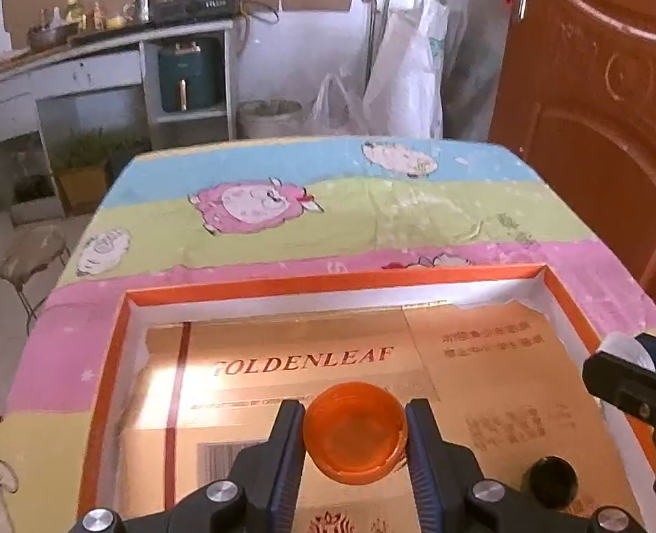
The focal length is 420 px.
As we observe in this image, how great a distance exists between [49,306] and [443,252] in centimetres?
33.3

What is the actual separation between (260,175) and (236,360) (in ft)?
0.86

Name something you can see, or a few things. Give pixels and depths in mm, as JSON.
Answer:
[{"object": "round orange plastic cap", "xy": [354, 432], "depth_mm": 113}, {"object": "shallow orange-rimmed cardboard tray", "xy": [333, 284], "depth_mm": 269}]

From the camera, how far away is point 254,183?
1.442 feet

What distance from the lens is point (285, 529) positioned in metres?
0.07

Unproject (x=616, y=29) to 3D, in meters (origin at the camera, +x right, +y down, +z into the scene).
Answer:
(0.491, -0.436, 0.515)

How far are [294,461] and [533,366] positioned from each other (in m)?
0.20

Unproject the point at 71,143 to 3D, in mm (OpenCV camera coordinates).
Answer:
(-1183, -590, 1606)

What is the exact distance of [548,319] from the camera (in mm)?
270

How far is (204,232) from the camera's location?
365 mm

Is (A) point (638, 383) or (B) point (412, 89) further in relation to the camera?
(B) point (412, 89)

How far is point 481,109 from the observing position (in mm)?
1404

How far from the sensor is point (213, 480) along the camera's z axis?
7.15 inches

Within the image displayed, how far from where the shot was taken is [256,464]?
87mm

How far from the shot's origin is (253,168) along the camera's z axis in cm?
47.2

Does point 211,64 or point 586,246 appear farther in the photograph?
point 211,64

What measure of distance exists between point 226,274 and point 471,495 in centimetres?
27.2

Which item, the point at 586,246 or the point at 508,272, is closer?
the point at 508,272
